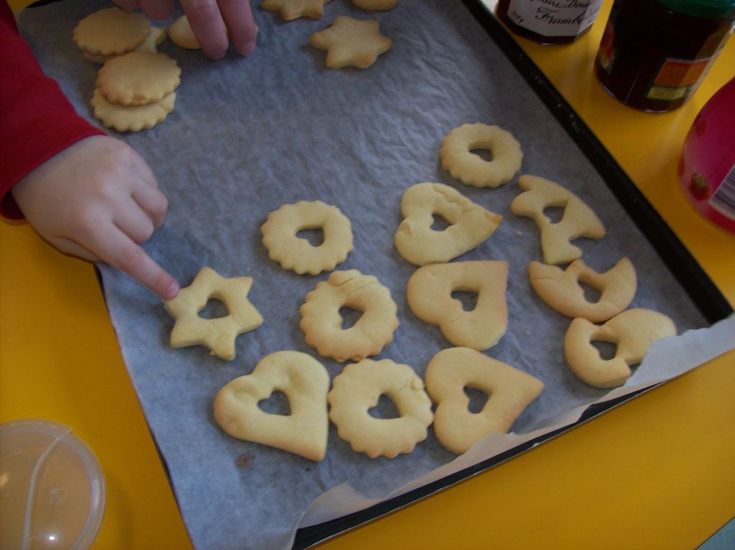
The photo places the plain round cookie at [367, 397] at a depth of 48.7 cm.
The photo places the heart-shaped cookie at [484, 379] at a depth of 49.2 cm.
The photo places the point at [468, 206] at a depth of 55.0 cm.
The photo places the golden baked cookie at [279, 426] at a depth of 47.6 cm.
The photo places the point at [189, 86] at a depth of 60.6 cm.
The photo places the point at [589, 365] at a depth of 49.2 cm.
